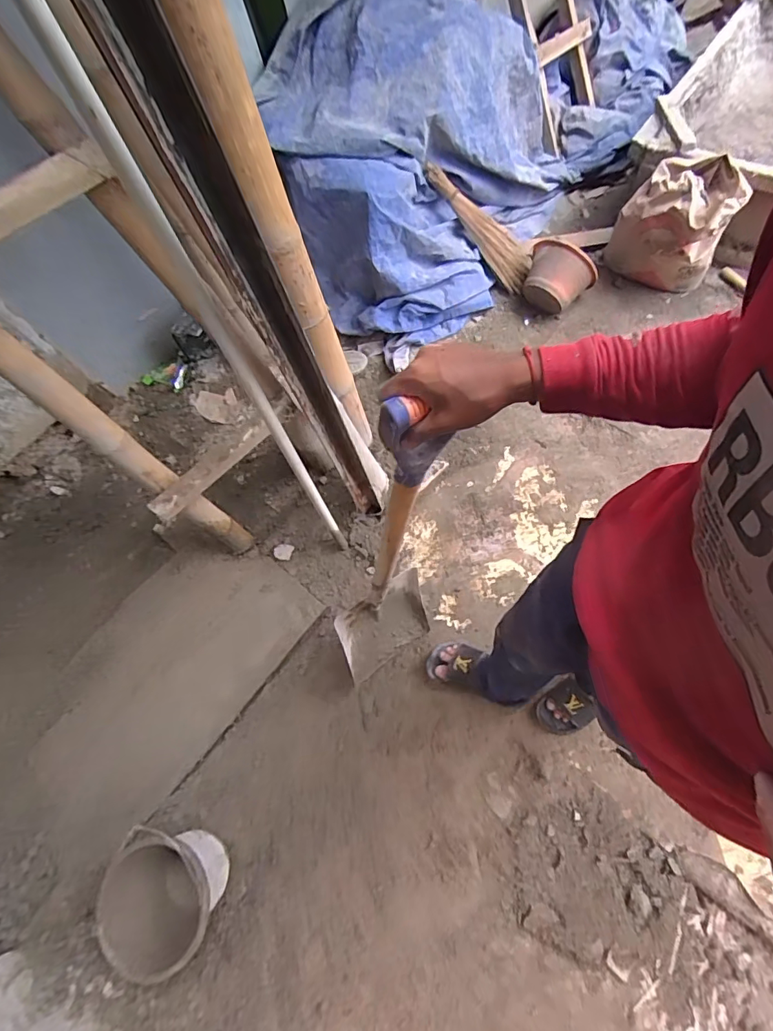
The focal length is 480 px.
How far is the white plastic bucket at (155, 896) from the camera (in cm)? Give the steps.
Edge pixels: (150, 826), (150, 986)
Real size ≈ 33.1 cm
Size in the image = 986 - 826 = 160 px
Depth = focal length × real size / size in the image = 480 × 33.1 / 160 = 99.3 cm
